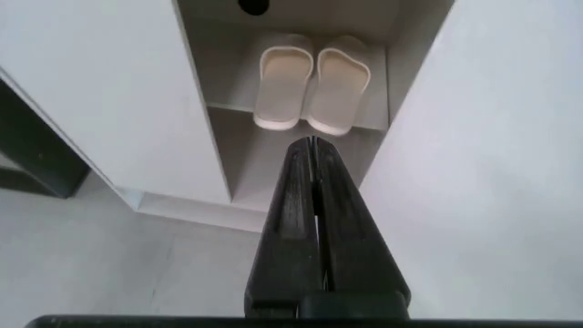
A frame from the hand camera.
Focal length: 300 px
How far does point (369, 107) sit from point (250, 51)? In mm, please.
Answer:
241 mm
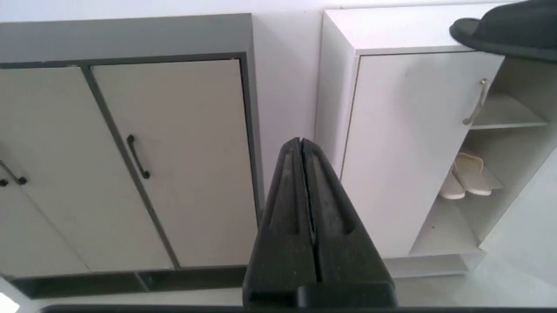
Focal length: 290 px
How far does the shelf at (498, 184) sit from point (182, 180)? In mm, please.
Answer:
794 mm
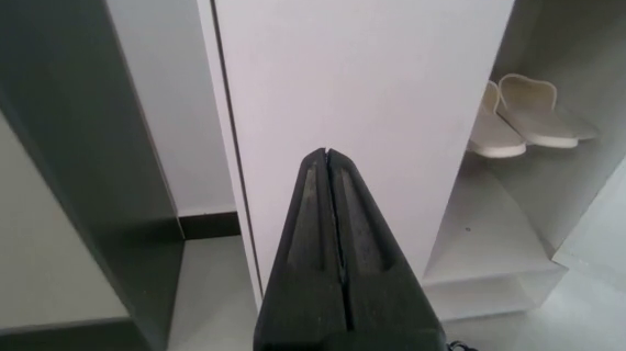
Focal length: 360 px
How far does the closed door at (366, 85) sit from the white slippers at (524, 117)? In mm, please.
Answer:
287 mm
